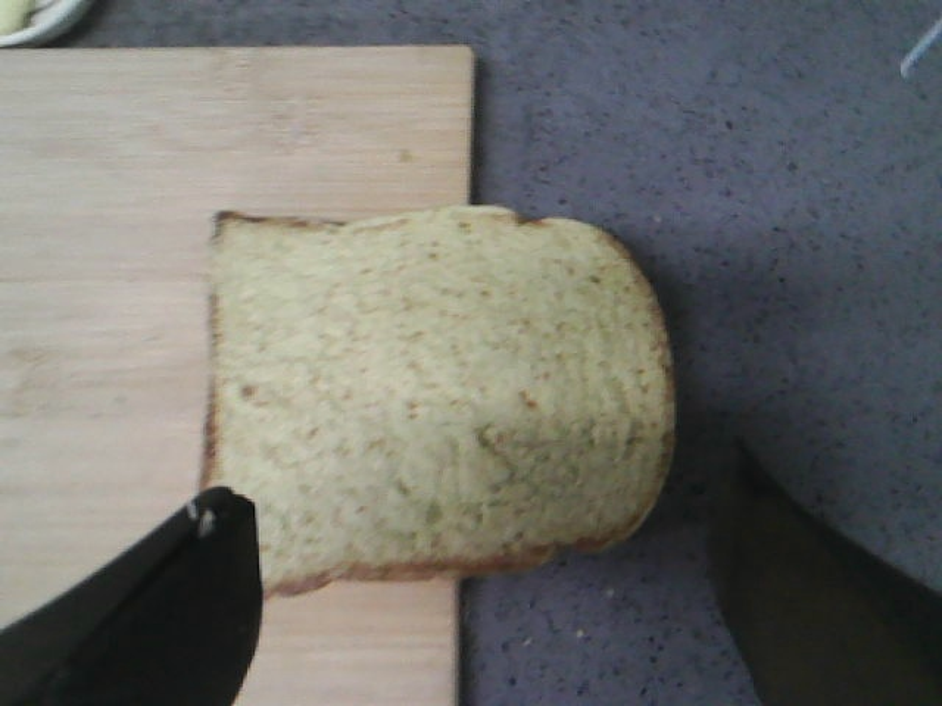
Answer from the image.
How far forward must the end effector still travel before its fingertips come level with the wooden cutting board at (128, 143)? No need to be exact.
17 cm from the fingertips.
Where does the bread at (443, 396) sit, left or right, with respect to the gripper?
left
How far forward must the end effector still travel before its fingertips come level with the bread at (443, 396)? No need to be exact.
11 cm.
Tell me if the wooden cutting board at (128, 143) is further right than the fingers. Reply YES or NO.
NO.
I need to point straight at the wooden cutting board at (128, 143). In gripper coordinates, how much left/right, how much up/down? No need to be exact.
It's 12 cm left and 4 cm up.
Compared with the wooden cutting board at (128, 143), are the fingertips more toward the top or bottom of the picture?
The fingertips are closer to the bottom edge than the wooden cutting board at (128, 143).
